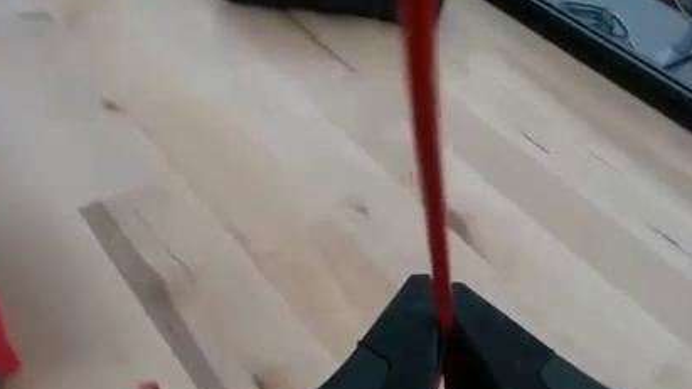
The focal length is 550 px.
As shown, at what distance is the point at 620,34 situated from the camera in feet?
7.828

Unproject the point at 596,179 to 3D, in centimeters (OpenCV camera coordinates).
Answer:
(14.4, -0.9, 30.1)

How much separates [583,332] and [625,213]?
9.4 cm

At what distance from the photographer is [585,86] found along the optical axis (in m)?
0.379

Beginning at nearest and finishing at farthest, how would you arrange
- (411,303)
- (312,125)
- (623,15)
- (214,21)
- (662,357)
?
(411,303) → (662,357) → (312,125) → (214,21) → (623,15)

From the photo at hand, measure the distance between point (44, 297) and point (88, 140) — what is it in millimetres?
86

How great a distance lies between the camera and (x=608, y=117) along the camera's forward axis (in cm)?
35.6

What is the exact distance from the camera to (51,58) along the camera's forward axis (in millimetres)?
294

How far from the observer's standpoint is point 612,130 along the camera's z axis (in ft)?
1.128

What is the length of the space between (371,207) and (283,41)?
14.7 centimetres

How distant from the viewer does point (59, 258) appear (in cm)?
20.8

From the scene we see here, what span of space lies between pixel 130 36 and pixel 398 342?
299 millimetres

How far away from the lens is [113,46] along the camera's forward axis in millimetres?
312

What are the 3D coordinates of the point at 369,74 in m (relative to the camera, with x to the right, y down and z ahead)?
(0.015, -0.073, 0.337)

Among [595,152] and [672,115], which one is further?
[672,115]

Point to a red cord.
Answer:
(420, 88)

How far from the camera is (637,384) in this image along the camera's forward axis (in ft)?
0.680

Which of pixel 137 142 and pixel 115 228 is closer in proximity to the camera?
pixel 115 228
